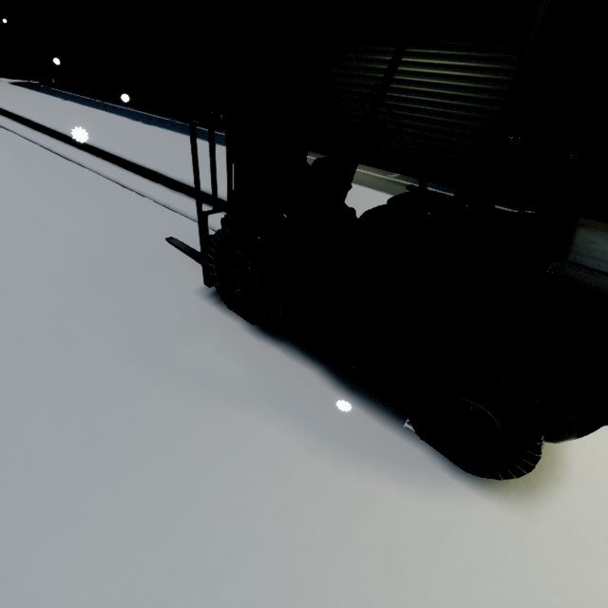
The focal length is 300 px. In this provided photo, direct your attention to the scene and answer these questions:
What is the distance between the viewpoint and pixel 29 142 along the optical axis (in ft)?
20.5

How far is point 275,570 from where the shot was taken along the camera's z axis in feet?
3.93

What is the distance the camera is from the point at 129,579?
44.4 inches

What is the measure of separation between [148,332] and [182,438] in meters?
0.92

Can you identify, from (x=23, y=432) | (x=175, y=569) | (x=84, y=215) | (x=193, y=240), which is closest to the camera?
(x=175, y=569)

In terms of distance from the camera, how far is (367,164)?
689 cm

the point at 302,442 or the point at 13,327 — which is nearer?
the point at 302,442

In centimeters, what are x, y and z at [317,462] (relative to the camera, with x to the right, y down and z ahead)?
(7, 81, 156)

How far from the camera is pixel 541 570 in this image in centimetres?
130

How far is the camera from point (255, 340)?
2.23 meters

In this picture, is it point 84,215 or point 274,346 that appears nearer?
point 274,346

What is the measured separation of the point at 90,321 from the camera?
2.20 meters

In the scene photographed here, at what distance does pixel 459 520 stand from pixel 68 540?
5.46 ft

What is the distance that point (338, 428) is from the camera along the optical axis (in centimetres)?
173

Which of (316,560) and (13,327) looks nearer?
(316,560)

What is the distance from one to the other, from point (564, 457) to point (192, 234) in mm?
3769

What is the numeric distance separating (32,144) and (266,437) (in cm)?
797

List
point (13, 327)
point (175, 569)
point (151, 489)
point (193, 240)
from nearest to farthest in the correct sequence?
1. point (175, 569)
2. point (151, 489)
3. point (13, 327)
4. point (193, 240)

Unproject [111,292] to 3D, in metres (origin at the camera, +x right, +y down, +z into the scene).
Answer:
(-1.58, -0.10, 2.50)

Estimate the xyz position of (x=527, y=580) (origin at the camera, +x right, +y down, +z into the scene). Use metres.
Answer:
(0.92, 1.14, 1.25)

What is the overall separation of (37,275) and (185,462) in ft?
7.38

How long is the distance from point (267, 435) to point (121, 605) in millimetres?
812

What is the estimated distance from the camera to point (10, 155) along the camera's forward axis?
536 centimetres
